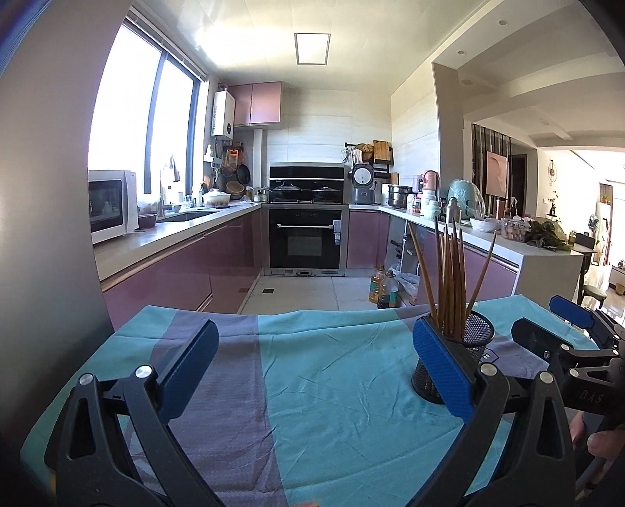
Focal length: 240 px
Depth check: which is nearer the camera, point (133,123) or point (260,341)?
Point (260,341).

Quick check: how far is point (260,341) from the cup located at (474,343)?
approx 1.0 ft

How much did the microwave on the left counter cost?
The photo can't show what the microwave cost, so I can't tell.

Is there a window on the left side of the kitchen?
Yes, there is a bright window above the counter on the left.

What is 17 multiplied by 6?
17 multiplied by 6 is 102.

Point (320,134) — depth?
Roughly 9.4 ft from the viewpoint.

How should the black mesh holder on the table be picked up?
Grip it gently around its sides and keep it upright so that nothing inside spills out.

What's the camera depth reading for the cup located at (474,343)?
0.7 ft.

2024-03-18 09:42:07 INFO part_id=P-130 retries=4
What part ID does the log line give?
P-130

